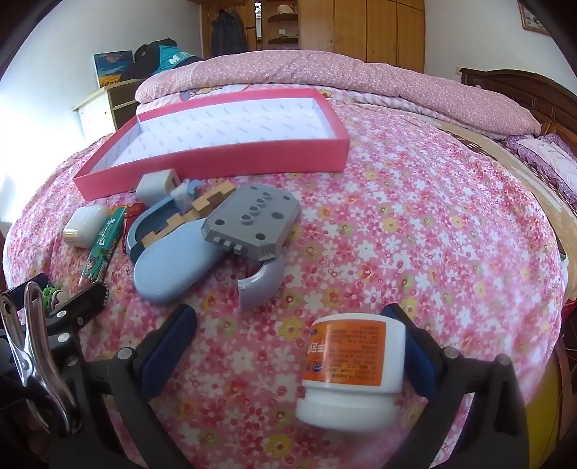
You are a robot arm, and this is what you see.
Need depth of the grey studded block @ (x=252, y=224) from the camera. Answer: 11.7 cm
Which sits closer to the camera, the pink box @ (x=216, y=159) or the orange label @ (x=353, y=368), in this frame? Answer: the orange label
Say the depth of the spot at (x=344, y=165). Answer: 17.5 cm
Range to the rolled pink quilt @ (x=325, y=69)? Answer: 57.6 cm
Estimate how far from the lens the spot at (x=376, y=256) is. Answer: 13.0 cm
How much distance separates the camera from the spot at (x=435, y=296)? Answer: 11.1 cm
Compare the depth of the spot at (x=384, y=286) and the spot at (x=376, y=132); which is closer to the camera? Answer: the spot at (x=384, y=286)
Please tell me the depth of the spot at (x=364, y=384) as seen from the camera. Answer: 6.2 cm
